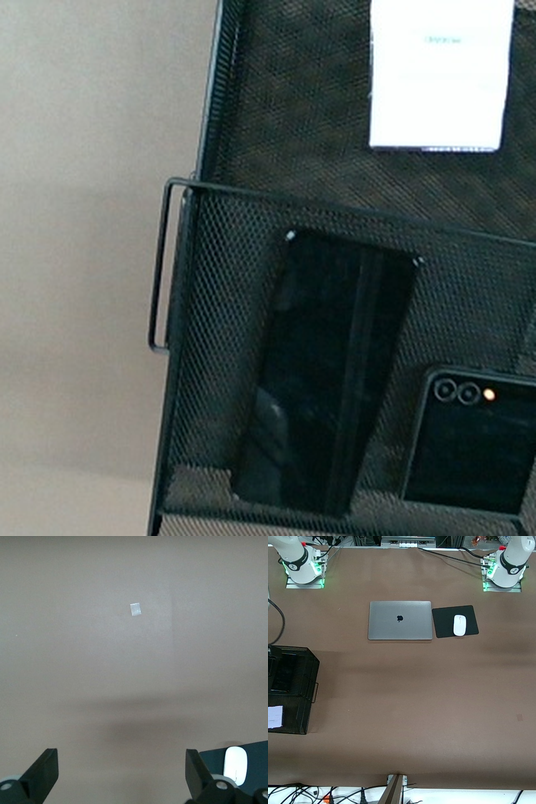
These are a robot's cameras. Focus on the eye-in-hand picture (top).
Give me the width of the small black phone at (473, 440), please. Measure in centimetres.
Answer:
6.8 centimetres.
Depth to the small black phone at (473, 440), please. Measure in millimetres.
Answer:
361 millimetres.
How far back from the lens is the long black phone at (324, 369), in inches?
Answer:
13.6 inches.
